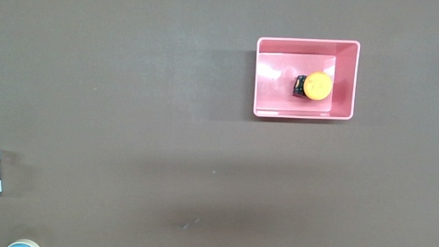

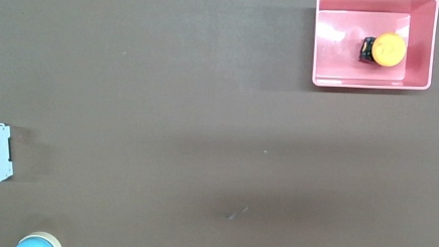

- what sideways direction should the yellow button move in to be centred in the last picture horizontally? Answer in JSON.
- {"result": "left"}
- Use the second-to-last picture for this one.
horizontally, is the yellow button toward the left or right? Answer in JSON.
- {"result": "right"}
